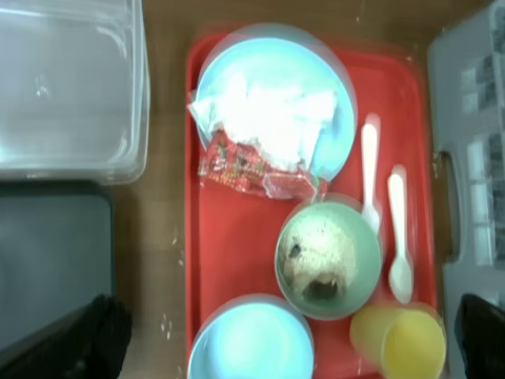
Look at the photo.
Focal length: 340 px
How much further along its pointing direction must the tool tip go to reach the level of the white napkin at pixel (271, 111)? 12.6 inches or so.
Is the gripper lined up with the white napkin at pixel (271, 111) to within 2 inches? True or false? True
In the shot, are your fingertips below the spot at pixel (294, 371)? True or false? False.
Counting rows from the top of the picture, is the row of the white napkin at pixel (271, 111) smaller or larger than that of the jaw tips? The row number is smaller for the white napkin at pixel (271, 111).
